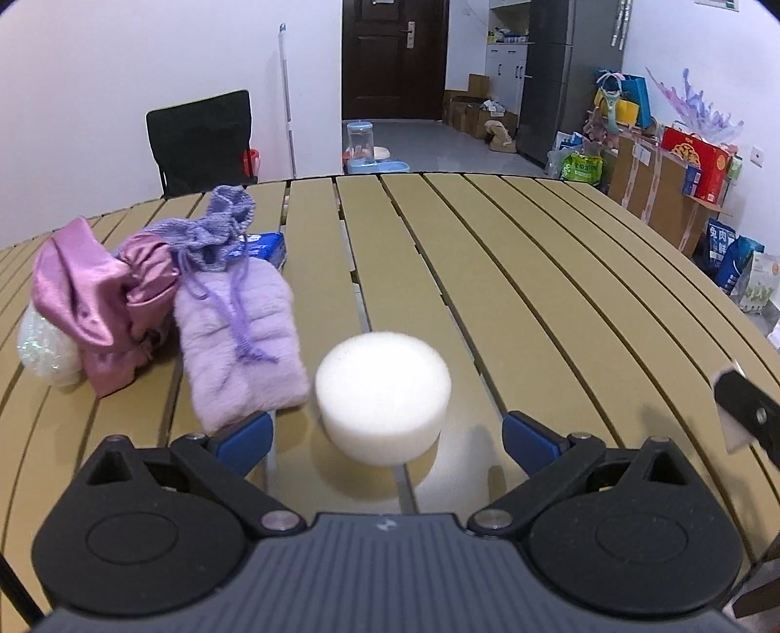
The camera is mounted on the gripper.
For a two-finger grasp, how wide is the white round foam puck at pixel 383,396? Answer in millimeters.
approx. 57 millimeters

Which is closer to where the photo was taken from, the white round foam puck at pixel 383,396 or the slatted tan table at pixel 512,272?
the white round foam puck

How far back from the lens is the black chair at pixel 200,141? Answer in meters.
approx. 0.945 meters

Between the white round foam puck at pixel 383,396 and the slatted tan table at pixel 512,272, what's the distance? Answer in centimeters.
approx. 18.5 centimeters

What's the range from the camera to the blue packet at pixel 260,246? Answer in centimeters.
approx. 25.2 centimeters

